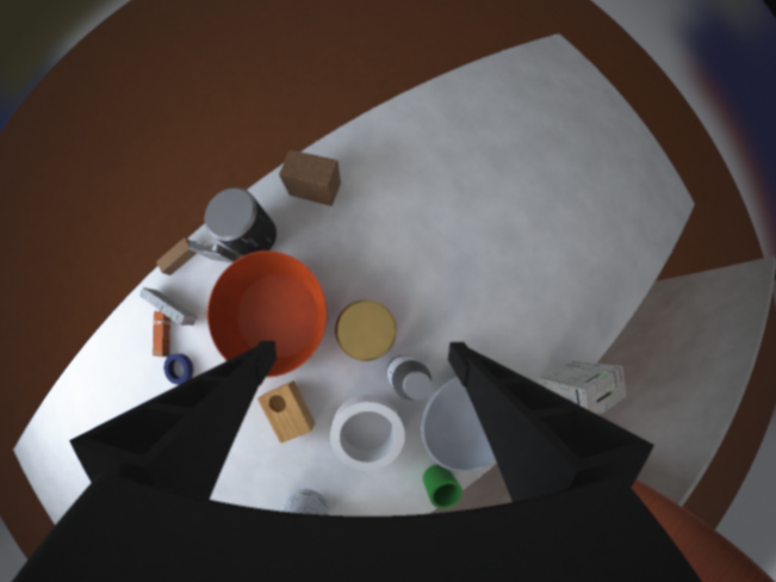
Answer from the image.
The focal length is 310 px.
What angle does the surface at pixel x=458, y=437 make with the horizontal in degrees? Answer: 1°.
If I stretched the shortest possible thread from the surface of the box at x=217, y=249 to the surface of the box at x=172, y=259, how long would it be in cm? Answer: 2.7 cm.
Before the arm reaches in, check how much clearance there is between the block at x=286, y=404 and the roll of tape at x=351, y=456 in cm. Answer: 2.6 cm.
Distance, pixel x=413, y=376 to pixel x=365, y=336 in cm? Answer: 11.1 cm.
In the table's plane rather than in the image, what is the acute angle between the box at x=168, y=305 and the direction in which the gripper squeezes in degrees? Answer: 26°.
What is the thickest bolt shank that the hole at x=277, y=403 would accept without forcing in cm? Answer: 2.5 cm.
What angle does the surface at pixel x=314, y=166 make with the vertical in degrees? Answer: 90°.
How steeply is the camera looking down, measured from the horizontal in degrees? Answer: 81°.
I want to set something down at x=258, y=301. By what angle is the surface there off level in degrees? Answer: 0°.
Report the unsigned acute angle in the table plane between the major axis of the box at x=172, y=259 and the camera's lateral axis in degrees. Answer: 35°.
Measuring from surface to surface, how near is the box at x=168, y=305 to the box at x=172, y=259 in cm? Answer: 3.4 cm.
